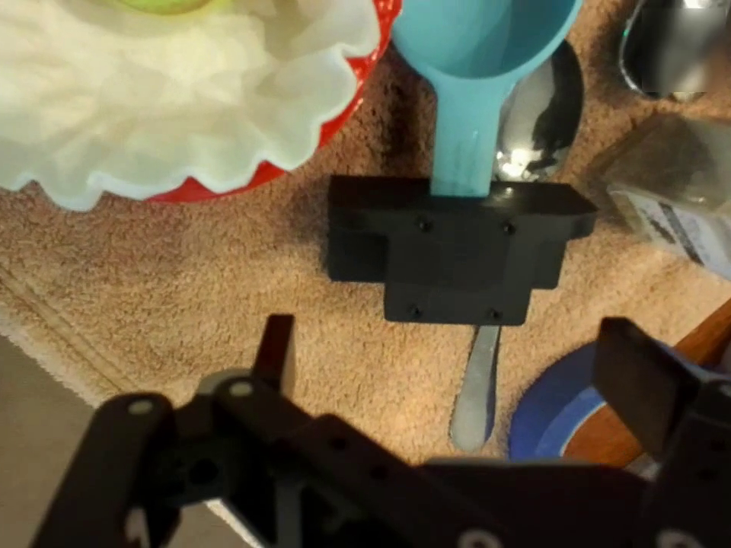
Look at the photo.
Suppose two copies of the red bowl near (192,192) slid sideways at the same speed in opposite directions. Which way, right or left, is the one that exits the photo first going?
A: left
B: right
A

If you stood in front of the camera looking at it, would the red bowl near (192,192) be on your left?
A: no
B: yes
A

